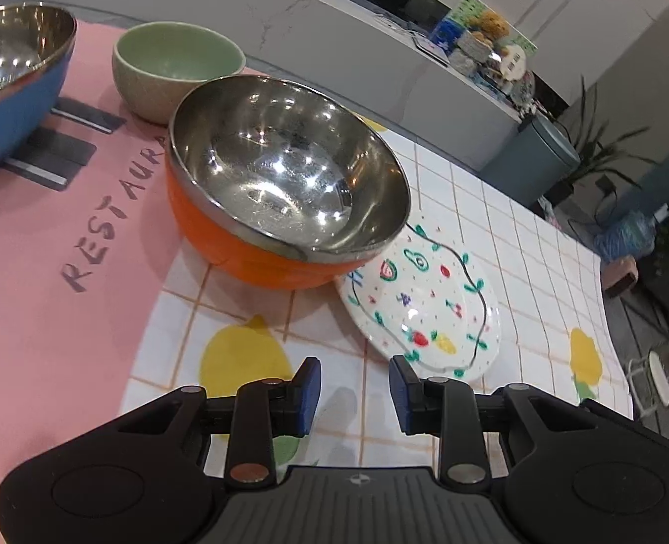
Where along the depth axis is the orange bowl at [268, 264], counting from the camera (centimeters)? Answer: 14.6 centimeters
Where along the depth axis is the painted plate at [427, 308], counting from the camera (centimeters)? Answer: 24.8 centimeters
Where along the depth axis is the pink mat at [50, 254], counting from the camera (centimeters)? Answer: 14.9 centimeters
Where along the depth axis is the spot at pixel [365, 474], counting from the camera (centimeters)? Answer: 5.9 centimeters
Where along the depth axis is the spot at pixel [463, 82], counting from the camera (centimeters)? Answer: 115.0 centimeters
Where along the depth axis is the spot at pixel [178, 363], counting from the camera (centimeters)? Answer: 15.8 centimeters
